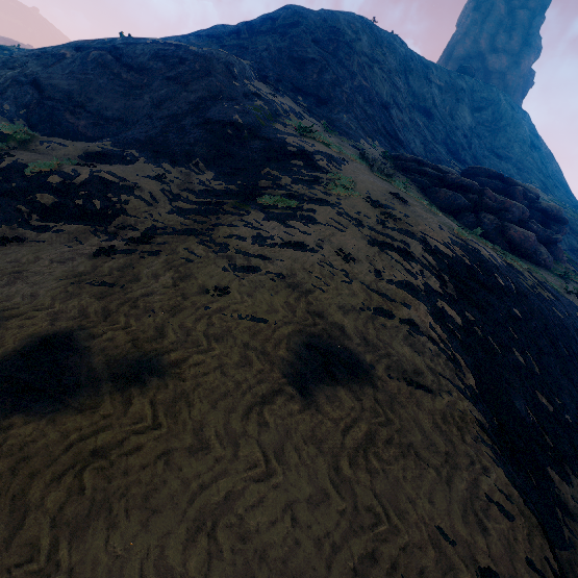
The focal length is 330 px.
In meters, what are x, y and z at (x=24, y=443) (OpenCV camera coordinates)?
(-2.72, 1.58, 3.34)

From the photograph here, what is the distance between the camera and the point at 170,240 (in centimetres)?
845

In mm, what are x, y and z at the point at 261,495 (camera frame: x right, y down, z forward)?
(-288, 2115, 3473)

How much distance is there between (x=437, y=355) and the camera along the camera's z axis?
687cm

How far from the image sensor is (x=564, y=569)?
218 inches

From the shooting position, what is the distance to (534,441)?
739 centimetres

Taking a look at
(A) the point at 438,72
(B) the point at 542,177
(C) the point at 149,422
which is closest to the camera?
(C) the point at 149,422

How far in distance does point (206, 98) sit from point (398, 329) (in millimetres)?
16958

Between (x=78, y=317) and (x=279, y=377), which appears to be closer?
(x=279, y=377)

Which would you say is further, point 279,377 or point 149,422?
point 279,377

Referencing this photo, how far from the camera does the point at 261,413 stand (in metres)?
4.33

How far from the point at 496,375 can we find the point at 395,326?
314 centimetres

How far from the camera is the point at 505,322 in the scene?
10.4 m

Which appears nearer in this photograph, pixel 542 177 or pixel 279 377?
pixel 279 377

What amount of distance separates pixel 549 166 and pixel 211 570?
7935 cm

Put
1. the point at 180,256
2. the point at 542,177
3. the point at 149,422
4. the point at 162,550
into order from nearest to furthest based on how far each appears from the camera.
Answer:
the point at 162,550
the point at 149,422
the point at 180,256
the point at 542,177

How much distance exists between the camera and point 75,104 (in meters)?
18.0

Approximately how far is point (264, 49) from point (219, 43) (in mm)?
5013

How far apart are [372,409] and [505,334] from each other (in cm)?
701

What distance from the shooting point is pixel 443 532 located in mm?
3821

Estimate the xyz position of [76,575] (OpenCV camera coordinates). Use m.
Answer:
(-1.66, 2.23, 2.58)

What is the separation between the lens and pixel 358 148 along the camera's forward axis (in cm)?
2176

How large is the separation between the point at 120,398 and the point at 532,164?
69677mm
